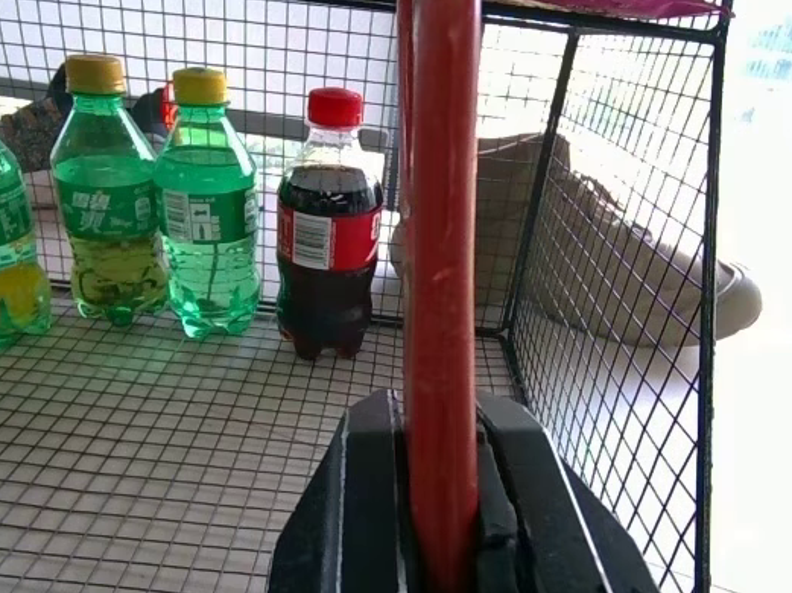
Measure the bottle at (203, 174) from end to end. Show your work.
True size ≈ 15.1 cm
Opposite edges: (197, 69), (214, 330)
Apparent size = √((214 - 197)² + (330 - 69)²) = 262 px
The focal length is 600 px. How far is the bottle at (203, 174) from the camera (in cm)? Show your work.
Depth = focal length × true size / apparent size = 600 × 15.1 / 262 = 34.6 cm
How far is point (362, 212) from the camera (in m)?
0.328
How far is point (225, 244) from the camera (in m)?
0.353
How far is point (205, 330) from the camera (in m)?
0.382
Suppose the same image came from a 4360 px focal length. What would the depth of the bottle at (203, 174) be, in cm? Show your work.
Depth = focal length × true size / apparent size = 4360 × 15.1 / 262 = 251.3 cm
